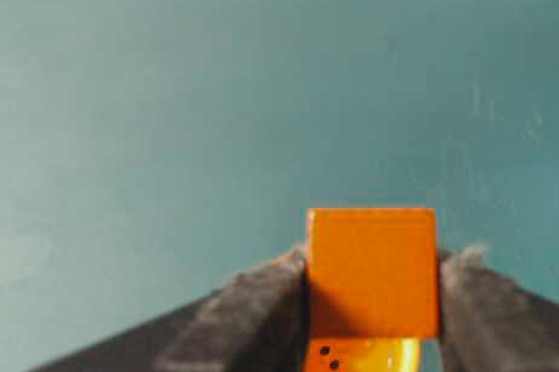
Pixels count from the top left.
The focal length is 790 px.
how wide the block at (372, 257) is?
Around 2.3 centimeters

How much distance separates the camera from the block at (372, 257)?
Around 14.1 centimeters

